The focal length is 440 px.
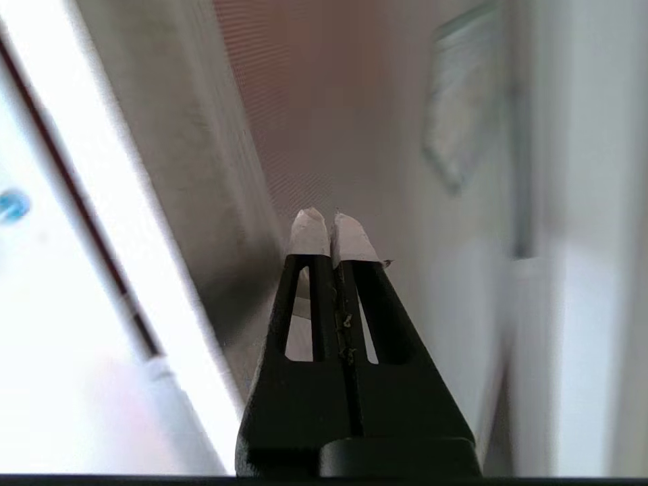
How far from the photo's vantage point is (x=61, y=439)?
974 mm

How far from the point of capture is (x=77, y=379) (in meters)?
0.911

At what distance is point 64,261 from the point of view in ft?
2.613

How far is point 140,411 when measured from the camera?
38.35 inches

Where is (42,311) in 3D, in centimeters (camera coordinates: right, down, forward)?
(-56.2, 13.7, 83.1)

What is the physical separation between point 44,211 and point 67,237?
6.0 centimetres

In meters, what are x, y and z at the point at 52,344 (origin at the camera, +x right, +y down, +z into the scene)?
(-0.563, 0.211, 0.866)

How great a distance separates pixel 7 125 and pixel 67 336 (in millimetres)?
428

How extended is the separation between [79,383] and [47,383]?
6.8cm

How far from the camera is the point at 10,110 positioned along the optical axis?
2.173 ft

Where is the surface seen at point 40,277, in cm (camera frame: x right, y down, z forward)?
(-54.3, 6.7, 80.0)

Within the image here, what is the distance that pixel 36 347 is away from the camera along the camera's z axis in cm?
86.3

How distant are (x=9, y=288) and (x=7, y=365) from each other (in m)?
0.194

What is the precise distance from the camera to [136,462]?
3.410 ft

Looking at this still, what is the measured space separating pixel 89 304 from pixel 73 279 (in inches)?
2.46

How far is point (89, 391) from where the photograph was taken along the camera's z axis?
3.054 ft

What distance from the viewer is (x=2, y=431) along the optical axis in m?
0.938
